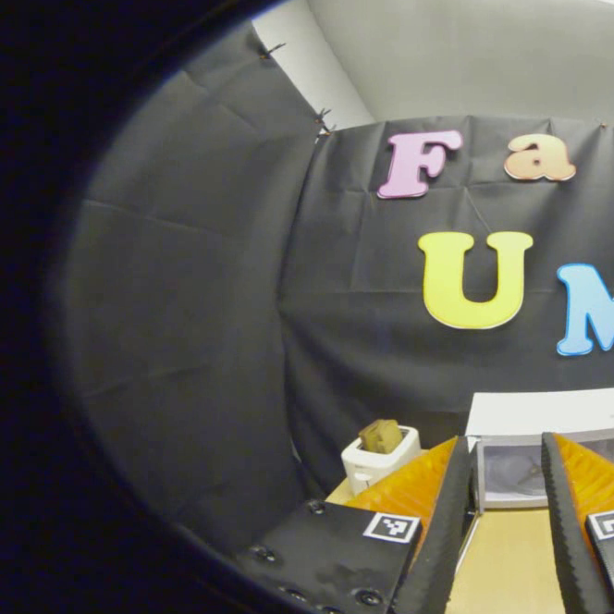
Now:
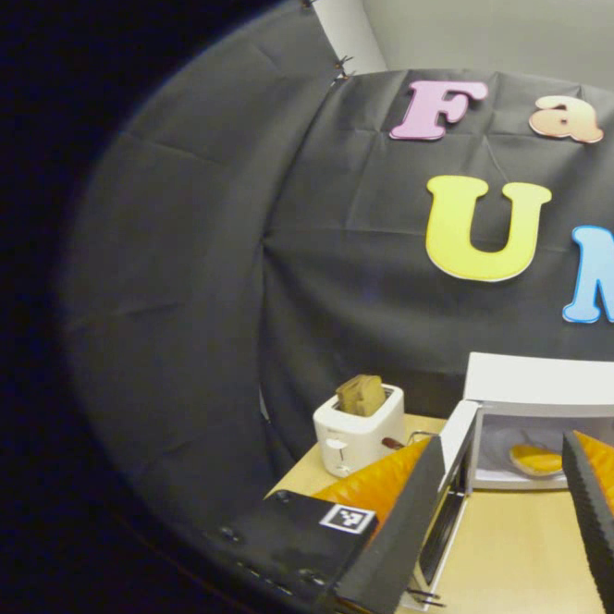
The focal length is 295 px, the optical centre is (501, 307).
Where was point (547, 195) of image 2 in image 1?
[529, 240]
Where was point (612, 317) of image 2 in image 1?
[605, 346]
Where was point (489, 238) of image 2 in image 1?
[480, 288]
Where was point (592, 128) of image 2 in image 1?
[564, 165]
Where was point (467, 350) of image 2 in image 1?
[472, 391]
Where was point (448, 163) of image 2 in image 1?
[435, 218]
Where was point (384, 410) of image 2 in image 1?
[402, 447]
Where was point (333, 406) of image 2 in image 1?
[357, 447]
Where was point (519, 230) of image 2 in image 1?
[506, 278]
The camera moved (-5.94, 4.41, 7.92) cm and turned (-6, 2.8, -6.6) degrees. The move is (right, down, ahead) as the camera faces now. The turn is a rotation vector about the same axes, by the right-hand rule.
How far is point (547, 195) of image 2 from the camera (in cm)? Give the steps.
In image 1: (529, 240)
Lens distortion: too large to triangulate
Depth ≈ 81.2 cm
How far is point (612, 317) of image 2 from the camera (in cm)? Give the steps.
In image 1: (605, 346)
Lens distortion: too large to triangulate
Depth ≈ 85.9 cm
